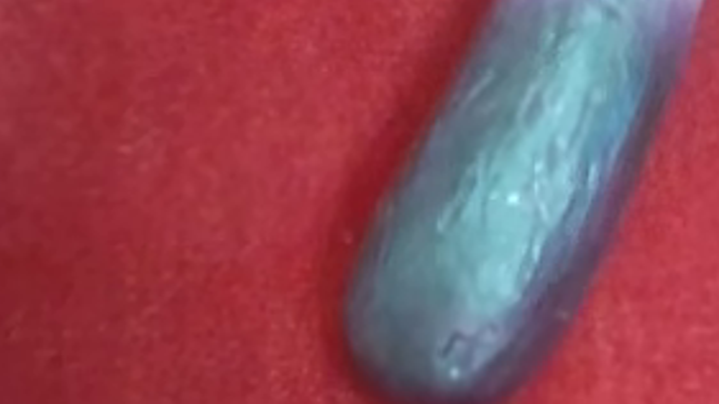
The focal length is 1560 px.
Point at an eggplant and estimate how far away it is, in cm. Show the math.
Position in the image: (543, 131)
Opposite edges: (480, 28), (658, 117)
Apparent size = sqrt((658 - 480)**2 + (117 - 28)**2) = 199 px
True size ~ 3.9 cm
Depth = focal length * true size / apparent size = 1560 * 3.9 / 199 = 30.6 cm
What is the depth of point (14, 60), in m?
0.350
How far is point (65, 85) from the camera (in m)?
0.348
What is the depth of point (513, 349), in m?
0.289
